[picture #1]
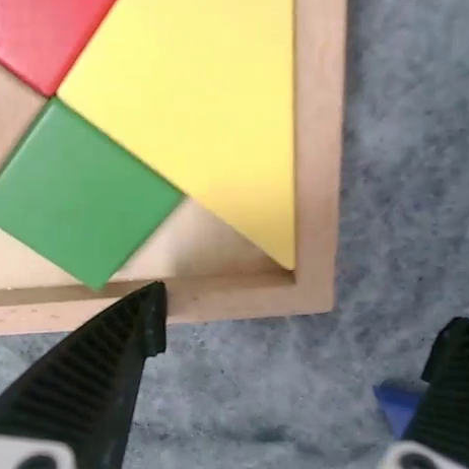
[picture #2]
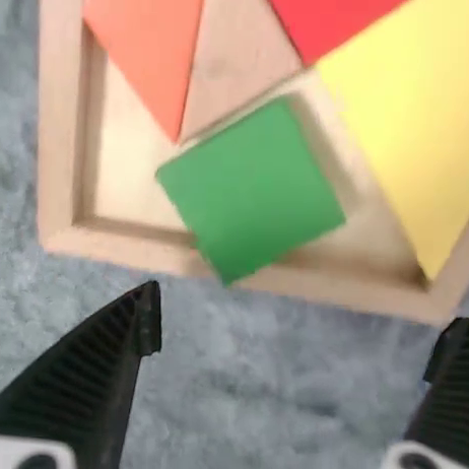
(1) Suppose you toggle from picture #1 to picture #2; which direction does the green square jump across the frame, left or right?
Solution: right
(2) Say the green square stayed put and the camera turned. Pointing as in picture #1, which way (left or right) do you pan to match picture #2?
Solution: left
